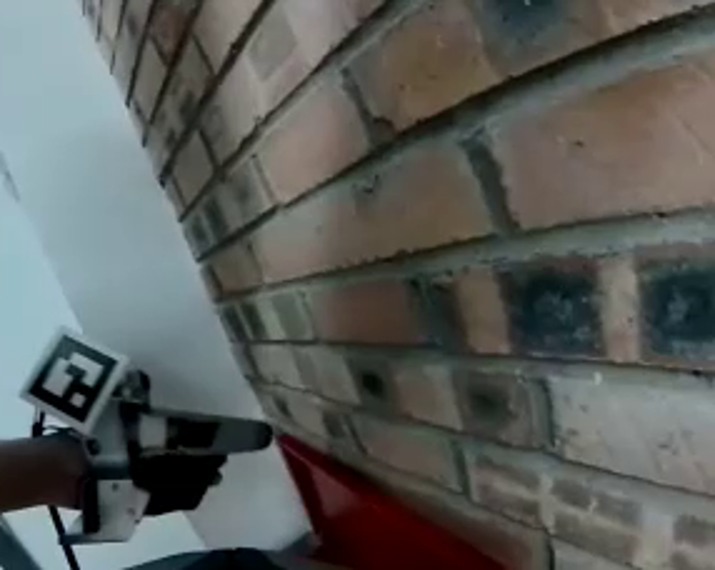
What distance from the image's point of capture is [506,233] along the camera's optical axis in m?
0.184

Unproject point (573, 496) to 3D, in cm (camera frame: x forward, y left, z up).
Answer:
(19.2, -13.0, -11.0)

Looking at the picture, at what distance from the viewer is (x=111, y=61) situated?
0.428 meters

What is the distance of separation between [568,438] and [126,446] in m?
0.272

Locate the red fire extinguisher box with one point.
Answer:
(416, 531)

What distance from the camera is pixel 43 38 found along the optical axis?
39.9 cm

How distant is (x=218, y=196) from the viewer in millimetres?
370

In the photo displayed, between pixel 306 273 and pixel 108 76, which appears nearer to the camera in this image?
pixel 306 273

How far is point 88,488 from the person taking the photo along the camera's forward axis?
0.190m

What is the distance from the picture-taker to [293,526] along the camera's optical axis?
555 mm

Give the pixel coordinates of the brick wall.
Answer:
[571, 111]

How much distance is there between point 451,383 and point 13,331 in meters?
0.655

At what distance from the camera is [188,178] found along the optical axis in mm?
404

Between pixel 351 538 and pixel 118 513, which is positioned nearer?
pixel 118 513

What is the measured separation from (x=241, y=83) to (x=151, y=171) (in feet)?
0.911

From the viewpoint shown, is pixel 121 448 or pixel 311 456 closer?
pixel 121 448

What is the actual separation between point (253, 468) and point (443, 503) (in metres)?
0.347

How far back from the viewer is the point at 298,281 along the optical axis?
325 mm

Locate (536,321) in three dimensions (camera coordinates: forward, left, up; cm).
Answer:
(18.7, -8.7, -1.5)
